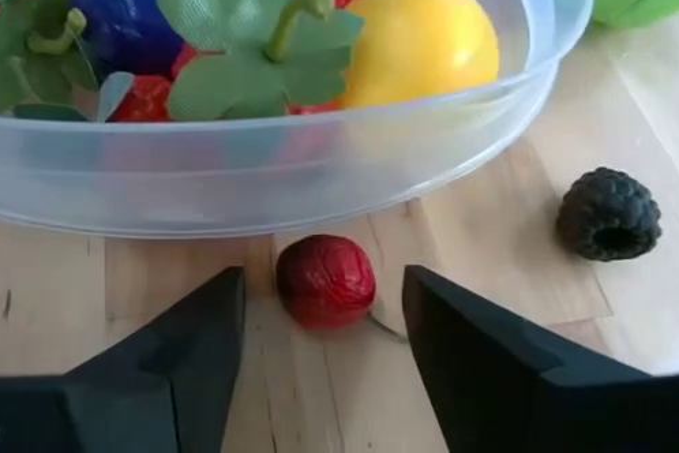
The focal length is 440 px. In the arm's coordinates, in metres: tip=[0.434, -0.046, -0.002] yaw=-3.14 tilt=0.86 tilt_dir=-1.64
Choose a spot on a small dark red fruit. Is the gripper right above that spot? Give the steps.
Small dark red fruit: at (326, 280)
Spot straight below the gripper: (330, 285)
Gap right in the image ≈ -0.003 m
Gap up in the image ≈ -0.003 m
Image right, in the arm's axes = (cos(yaw), sin(yaw)) = (cos(-3.14), sin(-3.14)) = (-1.000, -0.002)
Image up, in the arm's axes = (-sin(yaw), cos(yaw)) = (0.002, -1.000)
Move = gap right × image right + gap up × image up = -0.003 × (-1.000, -0.002) + (-0.003) × (0.002, -1.000) = (0.003, 0.003) m
New position = tip + move = (0.434, -0.046) + (0.003, 0.003) = (0.437, -0.043) m
Distance to move = √(0.003² + 0.003²) = 0.004 m
Lined up (within 0.02 m)? 0.004 < 0.02, so yes
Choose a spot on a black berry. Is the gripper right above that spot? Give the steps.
Black berry: at (610, 213)
Spot straight below the gripper: (330, 285)
Gap right in the image ≈ 0.073 m
Gap up in the image ≈ 0.018 m
Image right, in the arm's axes = (cos(yaw), sin(yaw)) = (cos(-3.14), sin(-3.14)) = (-1.000, -0.002)
Image up, in the arm's axes = (-sin(yaw), cos(yaw)) = (0.002, -1.000)
Move = gap right × image right + gap up × image up = 0.073 × (-1.000, -0.002) + 0.018 × (0.002, -1.000) = (-0.073, -0.018) m
New position = tip + move = (0.434, -0.046) + (-0.073, -0.018) = (0.361, -0.064) m
Distance to move = √((-0.073)² + (-0.018)²) = 0.075 m
Lined up (within 0.02 m)? 0.075 ≥ 0.02, so no
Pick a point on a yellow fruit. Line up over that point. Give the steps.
Yellow fruit: at (419, 40)
Spot straight below the gripper: (330, 285)
Gap right in the image ≈ 0.014 m
Gap up in the image ≈ 0.040 m
Image right, in the arm's axes = (cos(yaw), sin(yaw)) = (cos(-3.14), sin(-3.14)) = (-1.000, -0.002)
Image up, in the arm's axes = (-sin(yaw), cos(yaw)) = (0.002, -1.000)
Move = gap right × image right + gap up × image up = 0.014 × (-1.000, -0.002) + 0.040 × (0.002, -1.000) = (-0.014, -0.040) m
New position = tip + move = (0.434, -0.046) + (-0.014, -0.040) = (0.420, -0.086) m
Distance to move = √((-0.014)² + (-0.040)²) = 0.042 m
Lined up to begin with (within 0.02 m)? 0.042 ≥ 0.02, so no
